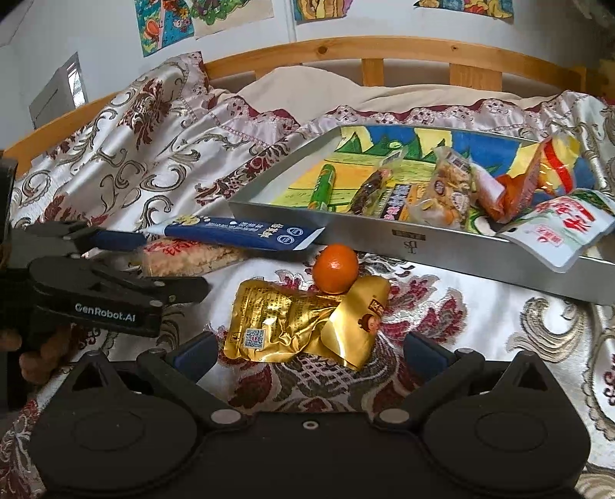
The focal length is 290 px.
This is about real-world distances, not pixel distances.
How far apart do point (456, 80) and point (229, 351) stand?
632 mm

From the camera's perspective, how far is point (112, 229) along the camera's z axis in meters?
0.271

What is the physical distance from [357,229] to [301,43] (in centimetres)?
56.5

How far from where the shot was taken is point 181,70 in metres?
0.487

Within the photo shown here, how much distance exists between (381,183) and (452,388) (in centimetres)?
23.8

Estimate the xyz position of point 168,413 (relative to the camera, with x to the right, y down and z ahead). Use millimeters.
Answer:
(-32, 33, 52)

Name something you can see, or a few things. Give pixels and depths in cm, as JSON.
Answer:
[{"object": "mandarin", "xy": [335, 268], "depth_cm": 18.3}, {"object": "metal tray", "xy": [384, 230], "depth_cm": 19.3}, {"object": "gold packet", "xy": [300, 326], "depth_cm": 17.9}, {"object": "rice cake pack", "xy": [188, 257], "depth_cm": 21.3}, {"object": "blue box", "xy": [238, 234], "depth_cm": 21.4}, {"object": "white-green packet", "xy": [557, 230], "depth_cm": 12.5}]

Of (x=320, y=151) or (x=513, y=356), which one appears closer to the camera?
(x=513, y=356)

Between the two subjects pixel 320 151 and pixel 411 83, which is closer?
pixel 320 151

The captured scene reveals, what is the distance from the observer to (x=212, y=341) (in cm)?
11.1

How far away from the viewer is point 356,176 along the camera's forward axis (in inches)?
13.25

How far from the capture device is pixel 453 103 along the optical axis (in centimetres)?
41.1

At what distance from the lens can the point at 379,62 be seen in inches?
19.29

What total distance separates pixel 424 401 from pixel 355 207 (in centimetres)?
21.3

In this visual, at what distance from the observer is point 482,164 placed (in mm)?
297

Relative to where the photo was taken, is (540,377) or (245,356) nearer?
(540,377)

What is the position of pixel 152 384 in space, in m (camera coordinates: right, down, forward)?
(-0.046, 0.035, 0.068)

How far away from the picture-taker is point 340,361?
0.161 metres
